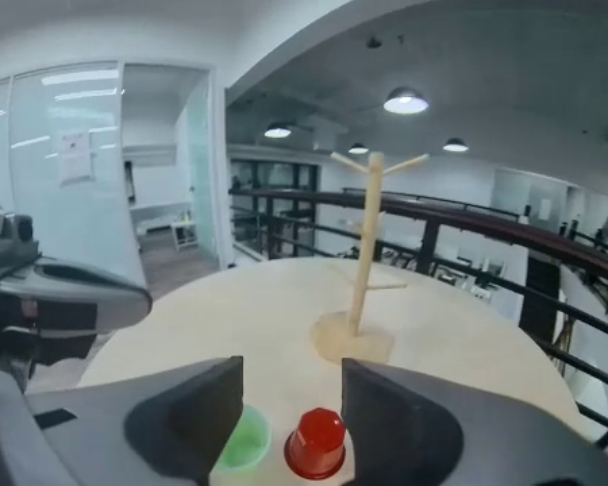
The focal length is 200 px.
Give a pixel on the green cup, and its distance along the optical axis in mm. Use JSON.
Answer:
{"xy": [243, 436], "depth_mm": 172}

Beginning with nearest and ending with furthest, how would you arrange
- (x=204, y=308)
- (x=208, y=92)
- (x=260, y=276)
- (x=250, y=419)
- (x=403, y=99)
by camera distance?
(x=250, y=419) < (x=204, y=308) < (x=260, y=276) < (x=208, y=92) < (x=403, y=99)

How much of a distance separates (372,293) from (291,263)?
314mm

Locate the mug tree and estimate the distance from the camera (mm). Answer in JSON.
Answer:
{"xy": [368, 247], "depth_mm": 313}

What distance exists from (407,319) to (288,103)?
17.388 feet

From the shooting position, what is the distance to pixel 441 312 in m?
0.460

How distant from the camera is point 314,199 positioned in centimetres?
134.1

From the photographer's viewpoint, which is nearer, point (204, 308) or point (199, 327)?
point (199, 327)

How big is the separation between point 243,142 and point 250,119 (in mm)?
554

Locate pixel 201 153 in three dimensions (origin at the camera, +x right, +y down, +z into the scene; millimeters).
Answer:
(-1141, -1037, 2077)

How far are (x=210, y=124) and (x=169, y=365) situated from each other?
2253 mm

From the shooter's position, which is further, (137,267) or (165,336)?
(137,267)

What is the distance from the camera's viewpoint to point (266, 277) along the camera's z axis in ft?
2.070

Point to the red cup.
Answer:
[319, 440]

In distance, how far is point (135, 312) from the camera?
11.4 centimetres

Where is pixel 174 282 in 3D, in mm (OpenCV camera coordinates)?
(-1365, 408, 1902)

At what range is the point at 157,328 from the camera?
14.32 inches

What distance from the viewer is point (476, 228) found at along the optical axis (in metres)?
0.680

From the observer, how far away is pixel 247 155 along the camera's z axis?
15.798ft

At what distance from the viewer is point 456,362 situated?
302 mm
